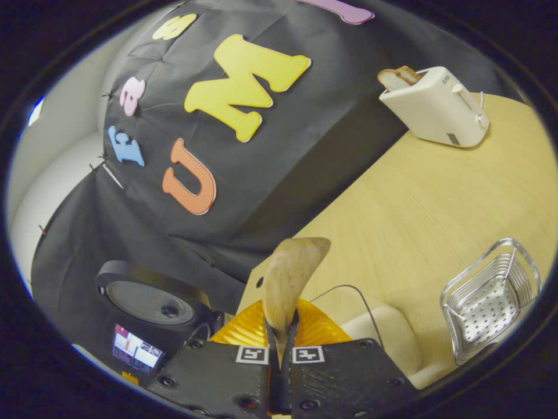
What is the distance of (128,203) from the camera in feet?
2.98

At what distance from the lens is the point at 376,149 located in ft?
1.64

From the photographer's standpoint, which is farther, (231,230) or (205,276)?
(205,276)

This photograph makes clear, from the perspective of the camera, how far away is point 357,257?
375 millimetres

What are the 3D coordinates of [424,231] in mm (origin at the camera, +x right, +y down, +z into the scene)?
(254, 35, 263)

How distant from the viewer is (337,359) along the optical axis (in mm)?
53

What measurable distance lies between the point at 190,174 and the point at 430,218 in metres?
0.80

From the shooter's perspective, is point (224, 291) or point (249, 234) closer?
point (249, 234)

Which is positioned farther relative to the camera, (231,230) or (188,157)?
(231,230)

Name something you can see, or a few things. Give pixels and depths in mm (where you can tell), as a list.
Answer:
- cream rounded container [391,338]
- wooden spoon [291,267]: 95 mm
- white toaster [437,107]
- metal chopstick holder [490,302]

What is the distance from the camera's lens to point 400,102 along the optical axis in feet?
0.91

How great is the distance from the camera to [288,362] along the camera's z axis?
0.06 m

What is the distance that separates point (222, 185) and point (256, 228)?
245 millimetres

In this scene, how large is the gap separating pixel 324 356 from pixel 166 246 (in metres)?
1.15

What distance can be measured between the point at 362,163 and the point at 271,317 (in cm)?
56.8

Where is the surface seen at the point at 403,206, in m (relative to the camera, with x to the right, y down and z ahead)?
(0.264, -0.013, 0.346)

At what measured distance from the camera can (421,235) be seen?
0.26 meters

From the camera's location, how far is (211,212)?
80.7 centimetres
